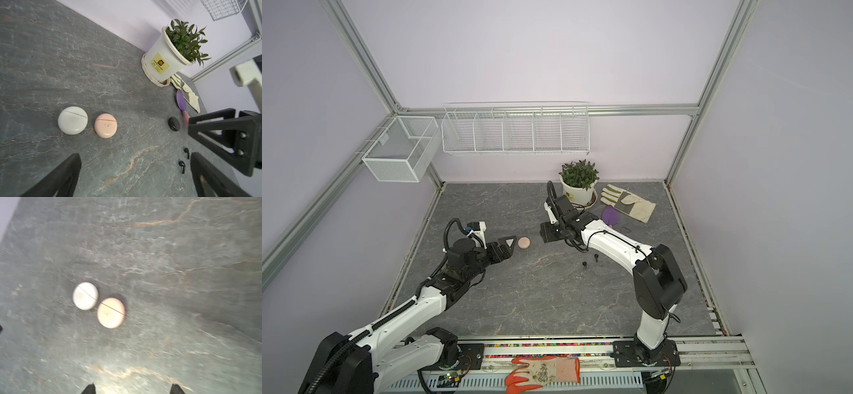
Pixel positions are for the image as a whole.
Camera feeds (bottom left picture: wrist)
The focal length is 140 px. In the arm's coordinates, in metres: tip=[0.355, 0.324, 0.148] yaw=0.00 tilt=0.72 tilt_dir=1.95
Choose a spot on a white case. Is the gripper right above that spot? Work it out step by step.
White case: at (85, 296)
Where the gripper would land: (157, 363)
Error right in the picture ≈ -0.127 m
Error up in the picture ≈ 0.110 m
Picture right, in the arm's axes = (cos(yaw), sin(yaw)) = (cos(0.00), sin(0.00)) = (1.000, 0.000)
Picture up, in the arm's axes = (-sin(yaw), cos(yaw)) = (0.000, 1.000)
Move = error right × picture right + error up × picture up = -0.127 × (1.000, 0.000) + 0.110 × (0.000, 1.000) = (-0.127, 0.110) m
Goal = tip + move = (0.355, 0.324) + (-0.127, 0.110) = (0.228, 0.434) m
Length of the move = √((-0.127)² + 0.110²) = 0.168 m
Lined up (within 0.02 m)? 0.168 ≥ 0.02, so no
